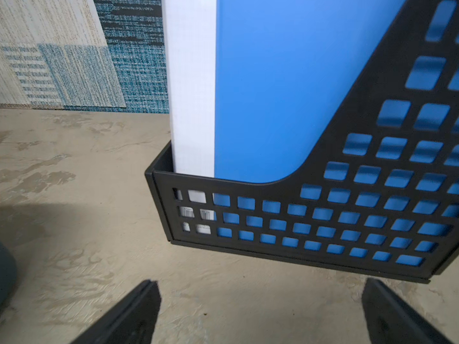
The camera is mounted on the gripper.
Left or right: where is the black perforated file holder at <419, 179> relative to the jaws? Answer: right
Vertical misalignment, gripper frame, to the black perforated file holder at <419, 179>: how much and which way? No need to be exact. Answer: 2 cm up
Determine the axial distance between the fingertips and the black perforated file holder at <419, 179>. No need to be exact. Answer: 6 cm
